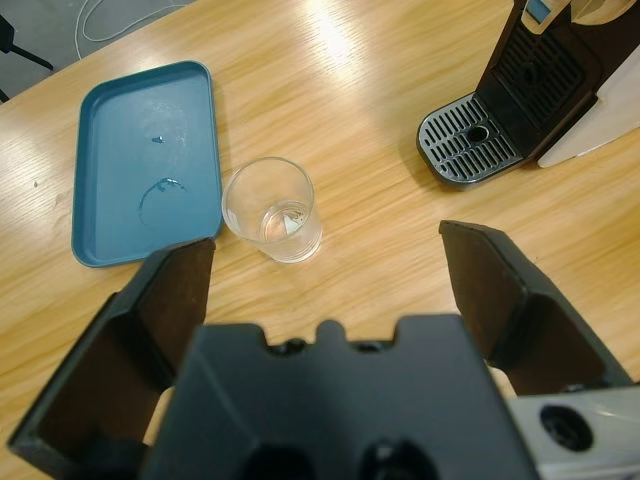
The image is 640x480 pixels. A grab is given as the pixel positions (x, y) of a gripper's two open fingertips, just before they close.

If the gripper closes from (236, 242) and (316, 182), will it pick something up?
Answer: Yes

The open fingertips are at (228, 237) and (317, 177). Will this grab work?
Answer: Yes

